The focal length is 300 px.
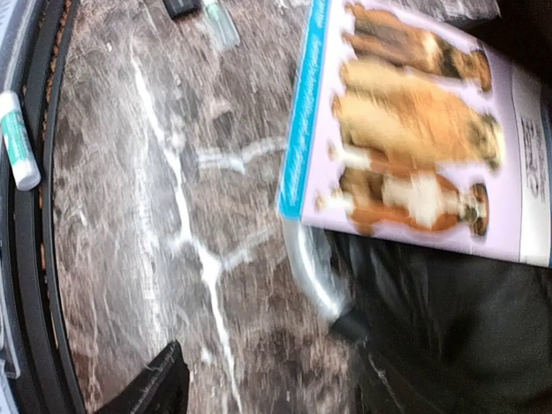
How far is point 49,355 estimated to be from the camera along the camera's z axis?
0.526 feet

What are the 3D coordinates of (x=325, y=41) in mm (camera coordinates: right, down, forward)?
(30, -98, 160)

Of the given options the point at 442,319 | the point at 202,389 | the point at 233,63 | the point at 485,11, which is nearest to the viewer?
the point at 442,319

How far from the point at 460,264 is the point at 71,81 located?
11.63 inches

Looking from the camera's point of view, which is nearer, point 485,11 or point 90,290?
point 90,290

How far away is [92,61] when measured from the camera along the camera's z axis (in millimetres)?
185

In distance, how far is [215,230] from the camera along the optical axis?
182 mm

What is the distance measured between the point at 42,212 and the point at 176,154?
110 millimetres

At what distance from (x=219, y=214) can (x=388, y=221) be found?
99 millimetres

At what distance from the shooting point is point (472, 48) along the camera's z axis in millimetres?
170

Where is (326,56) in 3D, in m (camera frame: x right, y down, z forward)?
(0.030, -0.087, 0.159)

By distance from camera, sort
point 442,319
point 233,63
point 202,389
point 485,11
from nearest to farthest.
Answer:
point 442,319, point 202,389, point 233,63, point 485,11

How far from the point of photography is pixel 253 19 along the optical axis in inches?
7.83

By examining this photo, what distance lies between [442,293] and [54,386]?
0.275 m

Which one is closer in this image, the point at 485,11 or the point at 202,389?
the point at 202,389

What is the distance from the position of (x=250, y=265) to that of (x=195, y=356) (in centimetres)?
7.0

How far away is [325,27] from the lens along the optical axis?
0.528 ft

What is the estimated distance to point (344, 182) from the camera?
152 mm

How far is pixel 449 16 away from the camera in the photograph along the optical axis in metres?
0.218

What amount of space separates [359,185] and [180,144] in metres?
0.113

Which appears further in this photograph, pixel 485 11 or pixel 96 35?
pixel 485 11

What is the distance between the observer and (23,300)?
0.163m

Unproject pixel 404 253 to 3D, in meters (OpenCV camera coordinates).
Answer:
(0.069, 0.025, 0.150)
